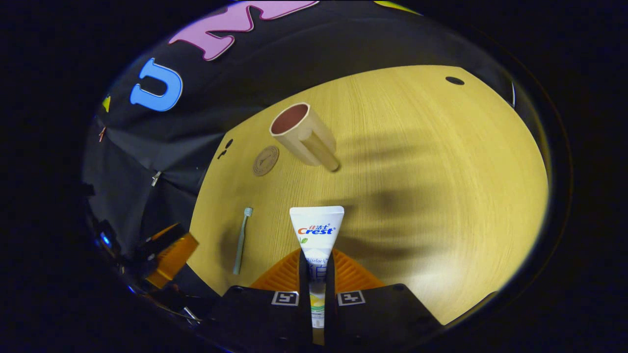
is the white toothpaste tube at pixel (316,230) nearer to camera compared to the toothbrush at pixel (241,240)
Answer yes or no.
Yes.
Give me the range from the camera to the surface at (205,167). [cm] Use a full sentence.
From where the picture was taken, the surface at (205,167) is about 85.2 centimetres away.
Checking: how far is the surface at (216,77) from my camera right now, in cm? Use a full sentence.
Along the camera's viewing axis, the surface at (216,77) is 33.1 centimetres out.
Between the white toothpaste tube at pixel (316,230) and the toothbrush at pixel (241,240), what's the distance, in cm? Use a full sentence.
The distance separating the white toothpaste tube at pixel (316,230) and the toothbrush at pixel (241,240) is roughly 26.4 centimetres.
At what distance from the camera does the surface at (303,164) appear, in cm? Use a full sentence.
The surface at (303,164) has a depth from the camera of 30.8 centimetres.
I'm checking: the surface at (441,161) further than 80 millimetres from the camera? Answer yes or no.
Yes.
